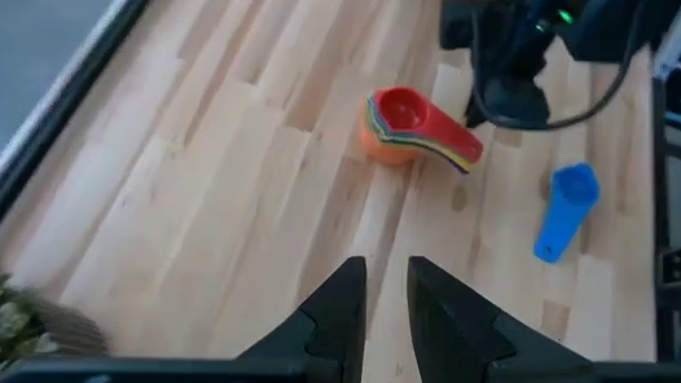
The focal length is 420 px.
The front-to-back separation from the spot at pixel (446, 16) back to the spot at pixel (176, 114) is 5.3 inches.
Seen from the camera, the spot at pixel (488, 350) lies at a depth of 2.4 inches.
The spot at pixel (310, 212) appears at a camera distance of 19.2 inches.
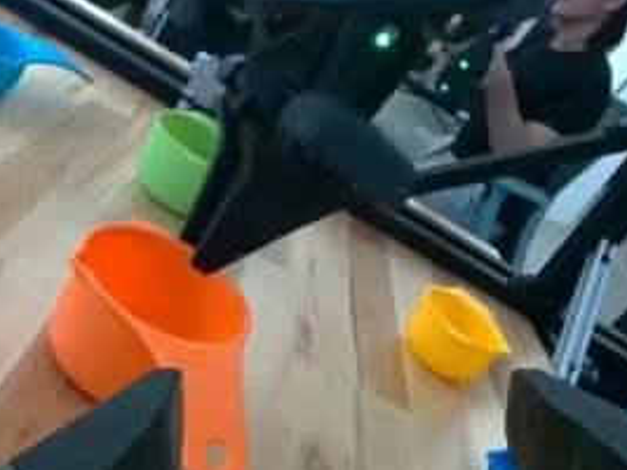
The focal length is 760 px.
The front-to-back separation from the spot at pixel (132, 294) back to the spot at pixel (466, 283) is 16.7 inches.
Seen from the camera, the spot at pixel (393, 304) lies at a depth of 24.7 inches.
The spot at pixel (367, 137) appears at a camera distance of 11.6 inches.
